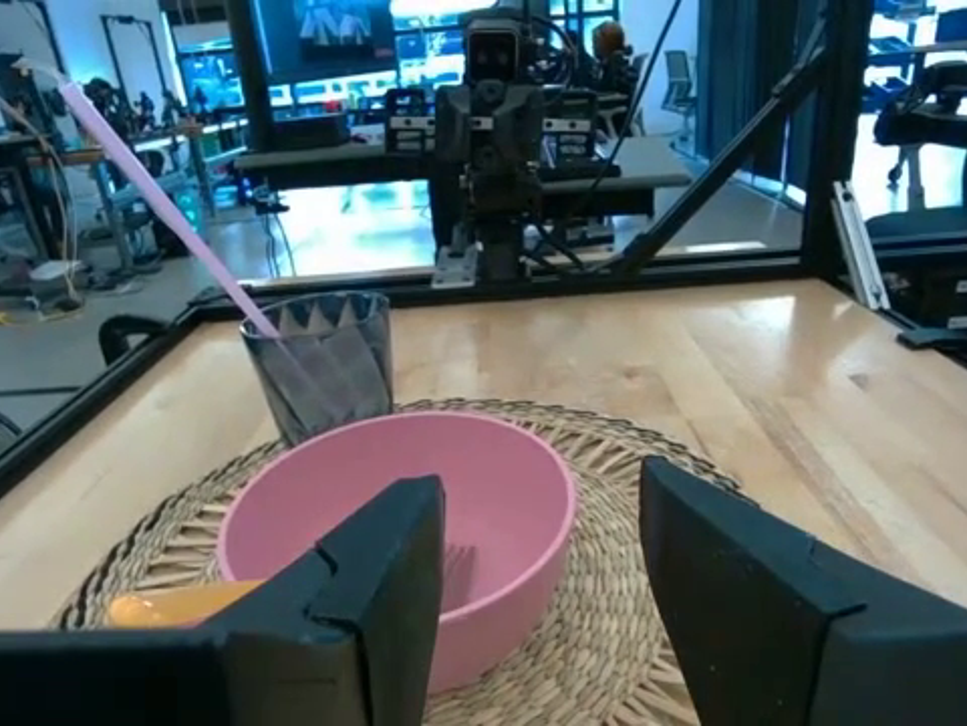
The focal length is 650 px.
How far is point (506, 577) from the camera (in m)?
0.31
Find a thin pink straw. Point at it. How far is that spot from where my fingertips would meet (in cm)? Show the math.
Where the fingertips would meet: at (533, 484), depth ≈ 11.0 cm
Thin pink straw: at (93, 122), depth ≈ 25.3 cm
Forward = object depth − fingertip depth = 25.3 − 11.0 = 14.3 cm
Right of the fingertips ≈ -15.9 cm
Down from the fingertips ≈ -11.6 cm
Distance = √(forward² + right² + down²) = √(14.3² + (-15.9)² + (-11.6)²) = 24.3 cm
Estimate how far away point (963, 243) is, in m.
0.72
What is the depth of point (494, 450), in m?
0.32
